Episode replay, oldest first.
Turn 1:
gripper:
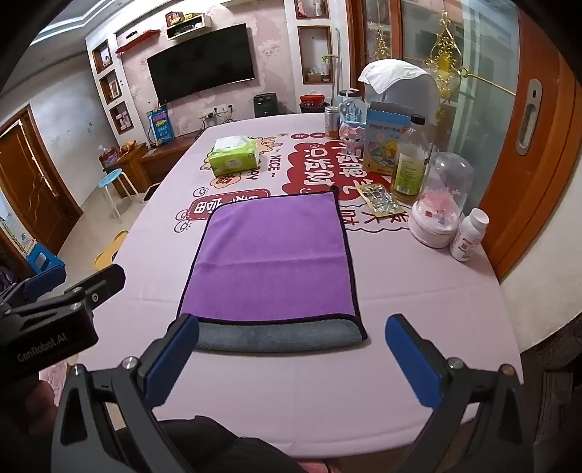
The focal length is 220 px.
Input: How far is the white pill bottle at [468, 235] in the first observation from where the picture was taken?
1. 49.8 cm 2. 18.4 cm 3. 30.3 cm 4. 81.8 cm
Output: 3.
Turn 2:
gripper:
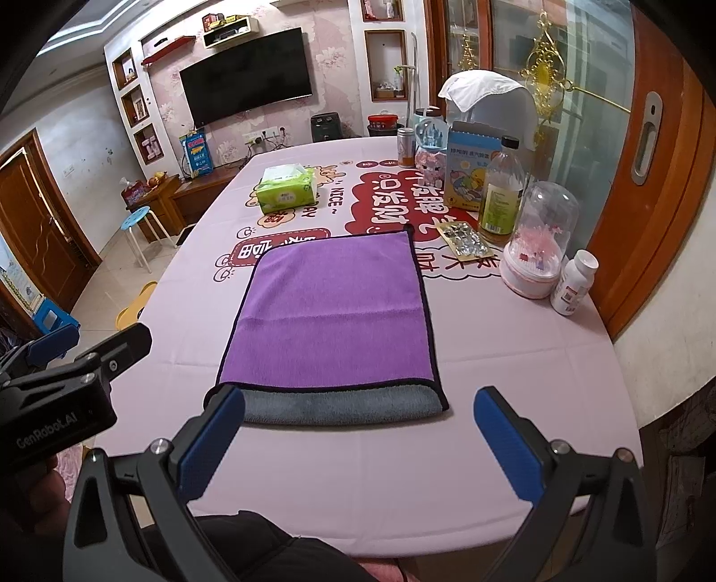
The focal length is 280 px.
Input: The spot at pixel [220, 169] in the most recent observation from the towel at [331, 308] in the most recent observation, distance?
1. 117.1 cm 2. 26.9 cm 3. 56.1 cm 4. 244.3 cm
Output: 4.
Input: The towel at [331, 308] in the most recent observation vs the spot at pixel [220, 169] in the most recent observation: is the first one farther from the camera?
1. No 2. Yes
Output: 1.
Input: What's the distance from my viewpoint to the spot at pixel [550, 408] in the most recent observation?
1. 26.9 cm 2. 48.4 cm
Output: 1.
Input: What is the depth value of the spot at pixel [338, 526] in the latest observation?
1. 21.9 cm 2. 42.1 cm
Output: 1.
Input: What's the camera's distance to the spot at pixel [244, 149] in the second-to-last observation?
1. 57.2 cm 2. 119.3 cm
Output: 1.
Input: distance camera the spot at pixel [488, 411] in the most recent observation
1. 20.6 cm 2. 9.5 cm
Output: 2.
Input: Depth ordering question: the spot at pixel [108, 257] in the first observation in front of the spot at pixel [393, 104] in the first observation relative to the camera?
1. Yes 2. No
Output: 2.
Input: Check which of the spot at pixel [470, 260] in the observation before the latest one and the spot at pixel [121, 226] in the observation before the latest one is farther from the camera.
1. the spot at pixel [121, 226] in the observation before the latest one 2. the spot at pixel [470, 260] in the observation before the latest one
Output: 1.
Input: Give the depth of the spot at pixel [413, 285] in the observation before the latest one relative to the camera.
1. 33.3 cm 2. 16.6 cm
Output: 1.
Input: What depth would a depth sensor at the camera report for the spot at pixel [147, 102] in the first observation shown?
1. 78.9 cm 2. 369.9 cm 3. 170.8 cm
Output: 3.
